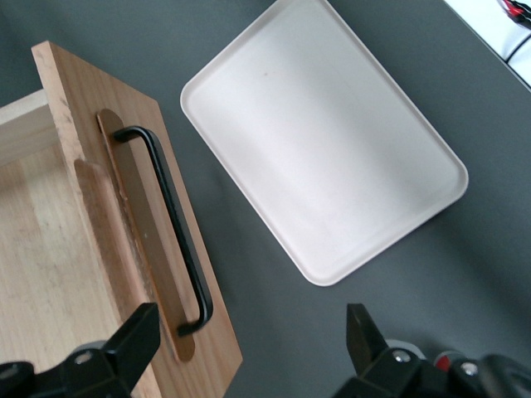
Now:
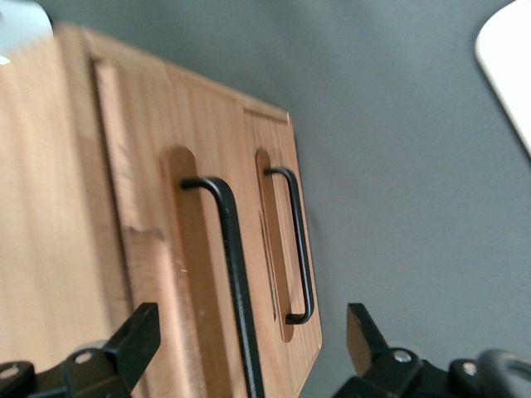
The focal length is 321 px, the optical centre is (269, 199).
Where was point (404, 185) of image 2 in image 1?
hidden
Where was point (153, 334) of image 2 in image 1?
on the gripper
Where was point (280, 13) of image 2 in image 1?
hidden
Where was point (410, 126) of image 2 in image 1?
hidden
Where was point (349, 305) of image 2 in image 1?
on the gripper
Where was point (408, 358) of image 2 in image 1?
on the gripper
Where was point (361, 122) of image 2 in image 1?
hidden
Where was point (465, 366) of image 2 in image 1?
on the gripper
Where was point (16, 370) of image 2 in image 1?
on the gripper
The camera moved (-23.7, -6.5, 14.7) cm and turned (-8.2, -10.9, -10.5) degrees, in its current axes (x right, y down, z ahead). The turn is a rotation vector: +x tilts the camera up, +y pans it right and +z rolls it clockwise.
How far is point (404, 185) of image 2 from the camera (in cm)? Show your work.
Same point in image 1: hidden, so can't triangulate
Estimated depth ≈ 40.8 cm
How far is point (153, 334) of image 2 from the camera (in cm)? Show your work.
Same point in image 1: it moves with the camera, so can't triangulate
Estimated depth ≈ 13.4 cm
